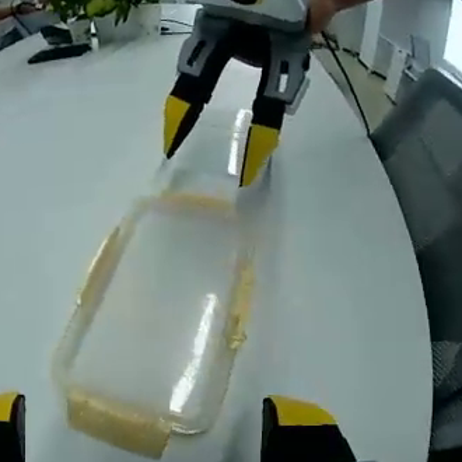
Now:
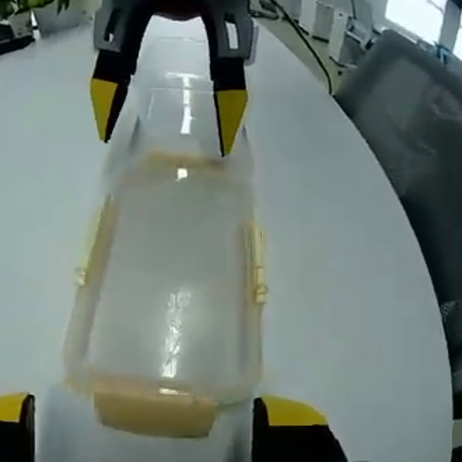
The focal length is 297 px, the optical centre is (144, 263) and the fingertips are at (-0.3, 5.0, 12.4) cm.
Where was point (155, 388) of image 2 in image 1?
[123, 406]
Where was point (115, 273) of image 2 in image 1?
[112, 298]
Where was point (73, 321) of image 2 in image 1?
[66, 335]
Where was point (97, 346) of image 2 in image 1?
[81, 361]
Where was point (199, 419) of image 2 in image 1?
[157, 440]
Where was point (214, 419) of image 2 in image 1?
[167, 445]
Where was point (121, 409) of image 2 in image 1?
[88, 419]
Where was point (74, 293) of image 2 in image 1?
[73, 311]
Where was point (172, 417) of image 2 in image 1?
[134, 435]
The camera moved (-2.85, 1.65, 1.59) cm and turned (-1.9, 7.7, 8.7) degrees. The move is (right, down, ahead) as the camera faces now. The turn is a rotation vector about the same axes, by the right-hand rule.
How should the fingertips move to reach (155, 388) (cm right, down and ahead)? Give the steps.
Match in image 1: (123, 406)
Lens distortion: significant, but it mostly cancels in the depth
Corrected for the turn = (123, 406) rotated by (1.9, -7.7, -8.7) degrees = (104, 400)
Disparity in x = 104 - 155 = -51 px
Pixels from centre = 104 - 144 = -40 px
Depth = (focal length * move right - pixels from centre * move ahead) / disparity = (297 * (-2.85) - (-40) * 1.59) / (-51) = (-846.45 - (-63.6)) / (-51) = -782.85 / (-51) = 15.3 cm
Right of the camera ~ 0.6 cm
Down from the camera ~ 6.8 cm
Offset = (right, down, depth) - fingertips = (0.6, 6.8, 15.3) - (-0.3, 5.0, 12.4) = (0.9, 1.8, 2.9) cm
Is that point where the fingertips would close? no
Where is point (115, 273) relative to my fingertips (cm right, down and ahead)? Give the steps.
Match in image 1: (112, 298)
Lens distortion: small
Corrected for the turn = (112, 298) rotated by (1.9, -7.7, -8.7) degrees = (76, 296)
Disparity in x = 76 - 115 = -39 px
Pixels from centre = 76 - 144 = -68 px
Depth = (focal length * move right - pixels from centre * move ahead) / disparity = (297 * (-2.85) - (-68) * 1.59) / (-39) = (-846.45 - (-108.12)) / (-39) = -738.33 / (-39) = 18.9 cm
Right of the camera = (x - centre x) * depth / focal length = (115 - 144) * 18.9 / 297 = -1.8 cm
Down from the camera = (y - centre y) * depth / focal length = (273 - 263) * 18.9 / 297 = 0.6 cm
Offset = (right, down, depth) - fingertips = (-1.8, 0.6, 18.9) - (-0.3, 5.0, 12.4) = (-1.5, -4.4, 6.5) cm
Is that point where the fingertips would close? no
